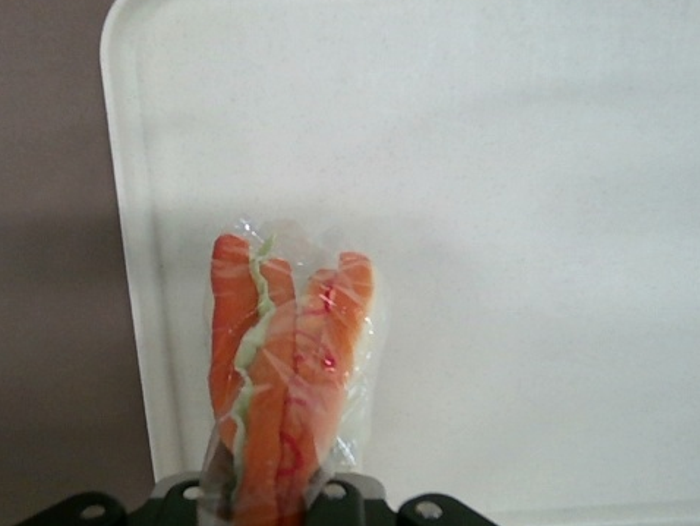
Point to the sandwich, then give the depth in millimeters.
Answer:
(284, 391), 127 millimeters

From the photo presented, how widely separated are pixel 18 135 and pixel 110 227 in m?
0.05

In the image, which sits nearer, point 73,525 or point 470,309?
point 73,525

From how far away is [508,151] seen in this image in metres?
0.24

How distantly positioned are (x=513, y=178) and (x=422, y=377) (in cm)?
9.6

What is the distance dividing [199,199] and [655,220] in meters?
0.20

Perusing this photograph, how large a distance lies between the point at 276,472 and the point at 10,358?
192mm

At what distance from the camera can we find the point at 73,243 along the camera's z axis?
0.24 metres

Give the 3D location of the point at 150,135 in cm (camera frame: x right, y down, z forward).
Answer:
(-8.2, -5.2, 22.9)

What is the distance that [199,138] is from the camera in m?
0.23

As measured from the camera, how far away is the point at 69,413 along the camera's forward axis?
254mm

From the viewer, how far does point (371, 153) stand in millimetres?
237

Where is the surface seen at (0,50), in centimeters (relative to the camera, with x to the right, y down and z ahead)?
(-14.0, -8.5, 22.0)

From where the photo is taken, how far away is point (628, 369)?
0.874 feet

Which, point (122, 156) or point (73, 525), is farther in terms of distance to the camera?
point (122, 156)

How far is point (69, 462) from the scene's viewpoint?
10.20 inches

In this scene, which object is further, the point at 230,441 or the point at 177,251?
the point at 177,251

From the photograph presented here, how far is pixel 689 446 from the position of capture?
27.7 centimetres

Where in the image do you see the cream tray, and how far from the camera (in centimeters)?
[552,201], 24.7 centimeters
